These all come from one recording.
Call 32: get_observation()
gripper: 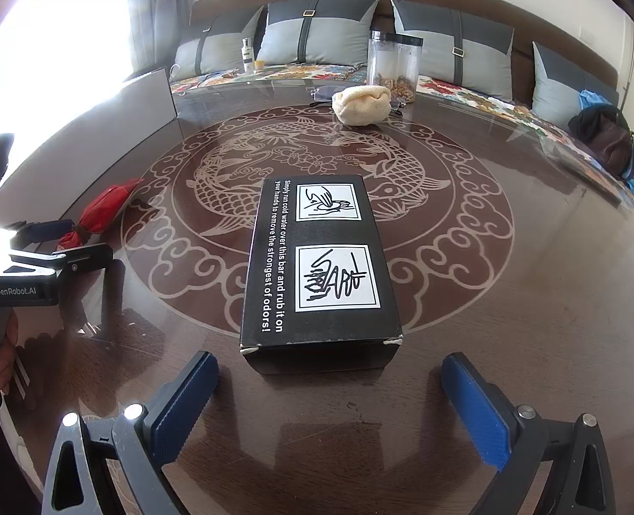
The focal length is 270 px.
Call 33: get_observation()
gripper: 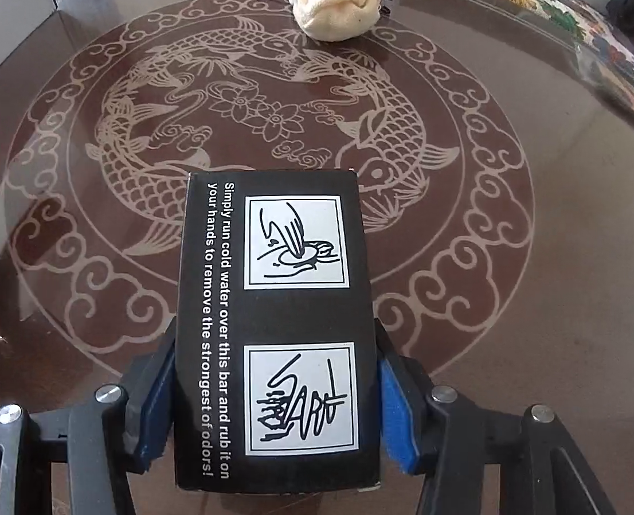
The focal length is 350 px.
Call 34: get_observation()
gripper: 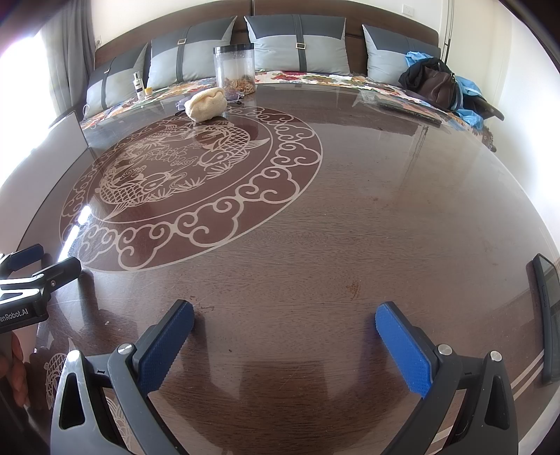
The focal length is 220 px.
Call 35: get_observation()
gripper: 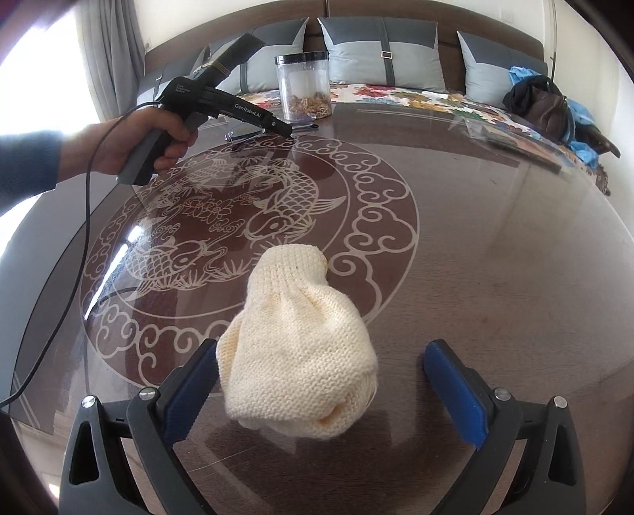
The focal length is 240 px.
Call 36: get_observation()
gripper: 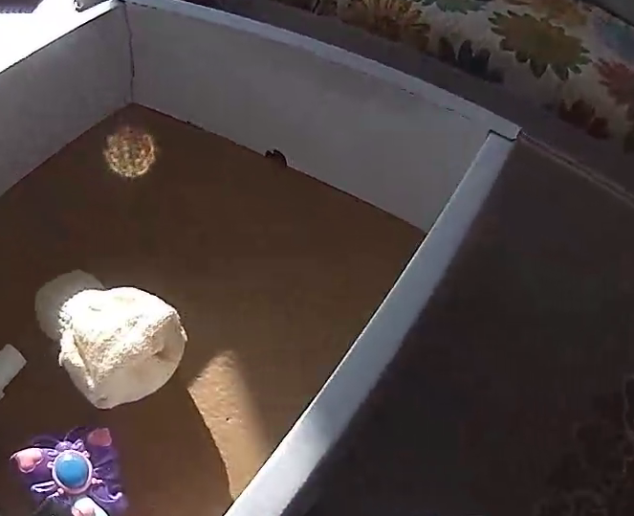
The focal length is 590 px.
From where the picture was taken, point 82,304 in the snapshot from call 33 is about 14 cm away.
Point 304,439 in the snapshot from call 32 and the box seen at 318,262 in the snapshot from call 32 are 7 cm apart.
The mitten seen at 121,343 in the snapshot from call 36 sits 28 cm from the camera.
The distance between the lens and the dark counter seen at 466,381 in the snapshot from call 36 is 33 cm.
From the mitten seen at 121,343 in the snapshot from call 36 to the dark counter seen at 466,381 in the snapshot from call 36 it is 19 cm.
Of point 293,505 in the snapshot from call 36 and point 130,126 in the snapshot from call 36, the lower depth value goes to point 293,505 in the snapshot from call 36.
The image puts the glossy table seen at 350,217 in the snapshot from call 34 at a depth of 16 cm.
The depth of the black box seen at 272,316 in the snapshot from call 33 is 10 cm.
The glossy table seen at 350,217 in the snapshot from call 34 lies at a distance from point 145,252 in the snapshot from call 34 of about 16 cm.
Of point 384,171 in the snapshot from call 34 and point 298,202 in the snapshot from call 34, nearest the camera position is point 298,202 in the snapshot from call 34.
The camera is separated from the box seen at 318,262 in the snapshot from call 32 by 11 cm.
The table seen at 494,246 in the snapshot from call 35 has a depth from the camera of 15 cm.
